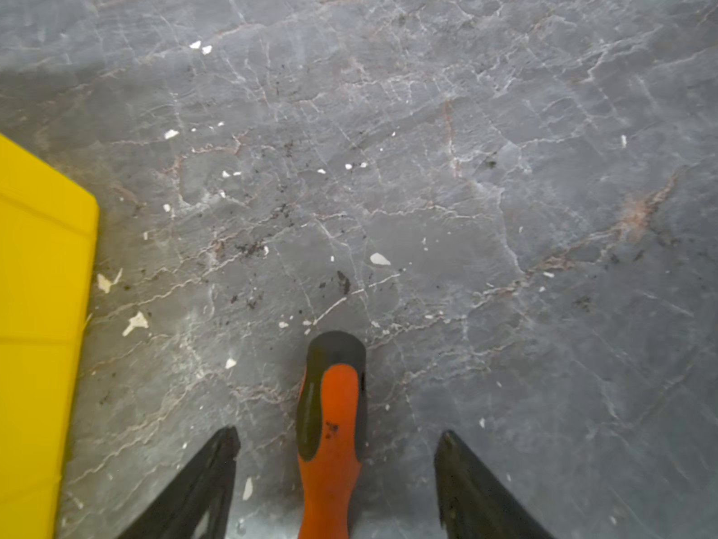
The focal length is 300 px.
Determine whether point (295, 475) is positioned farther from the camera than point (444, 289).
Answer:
no
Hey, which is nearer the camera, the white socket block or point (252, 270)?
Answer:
white socket block not found
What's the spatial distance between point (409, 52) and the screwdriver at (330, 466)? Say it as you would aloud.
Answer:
one hundred ninety millimetres
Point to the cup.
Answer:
not in view
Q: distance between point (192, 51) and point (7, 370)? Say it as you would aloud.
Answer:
one hundred sixty-three millimetres
